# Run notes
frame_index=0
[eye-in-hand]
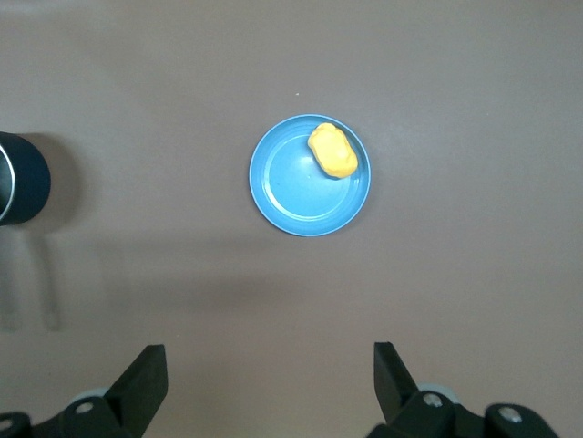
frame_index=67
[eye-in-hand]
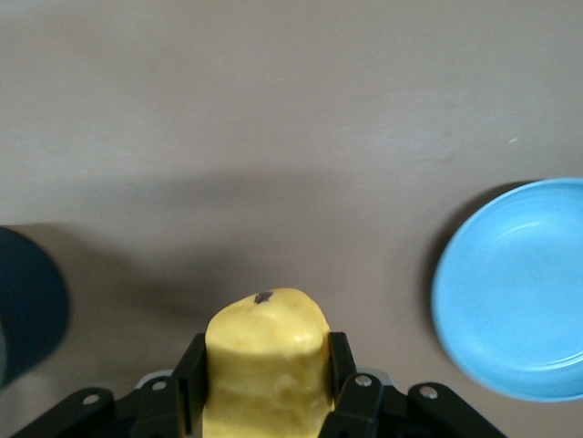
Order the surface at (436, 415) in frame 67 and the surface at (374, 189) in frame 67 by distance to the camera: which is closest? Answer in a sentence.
Weighing the surface at (436, 415) in frame 67 against the surface at (374, 189) in frame 67 for camera distance, the nearer is the surface at (436, 415) in frame 67.
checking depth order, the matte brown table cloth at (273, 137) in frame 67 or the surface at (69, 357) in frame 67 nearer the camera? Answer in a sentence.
Between the matte brown table cloth at (273, 137) in frame 67 and the surface at (69, 357) in frame 67, the one closer to the camera is the matte brown table cloth at (273, 137) in frame 67.
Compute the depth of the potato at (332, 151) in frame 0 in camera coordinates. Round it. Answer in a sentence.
By my estimate, the potato at (332, 151) in frame 0 is 0.55 metres from the camera.
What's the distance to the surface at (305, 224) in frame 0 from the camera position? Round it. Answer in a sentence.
The surface at (305, 224) in frame 0 is at a depth of 0.59 metres.
